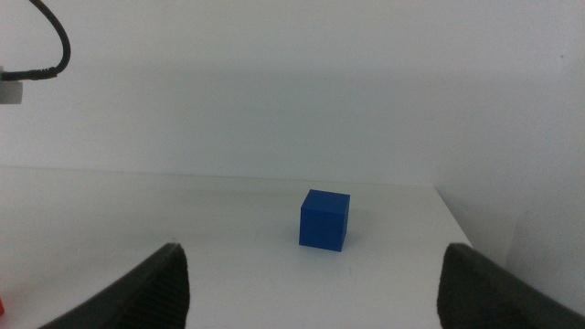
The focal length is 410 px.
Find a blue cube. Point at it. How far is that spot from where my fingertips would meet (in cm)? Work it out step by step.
Where the fingertips would meet: pixel (312, 278), depth: about 11.9 cm
Blue cube: pixel (325, 205), depth: about 47.0 cm
Forward = object depth - fingertip depth = 47.0 - 11.9 = 35.1 cm
Right of the fingertips: about 3.7 cm
Down from the fingertips: about 1.2 cm
Total distance = sqrt(forward^2 + right^2 + down^2) = sqrt(35.1^2 + 3.7^2 + 1.2^2) = 35.3 cm
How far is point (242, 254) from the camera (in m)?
0.47
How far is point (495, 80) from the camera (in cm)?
58.7
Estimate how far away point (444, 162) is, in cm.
63.8
